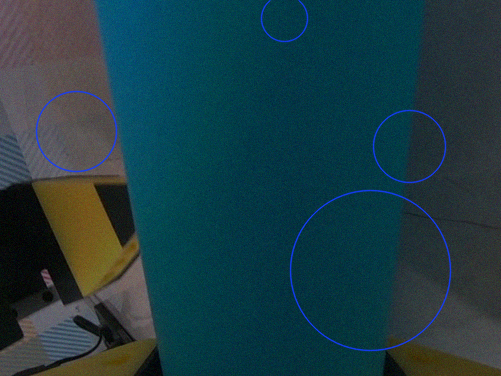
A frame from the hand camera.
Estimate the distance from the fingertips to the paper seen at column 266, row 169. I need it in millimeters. 57 millimetres
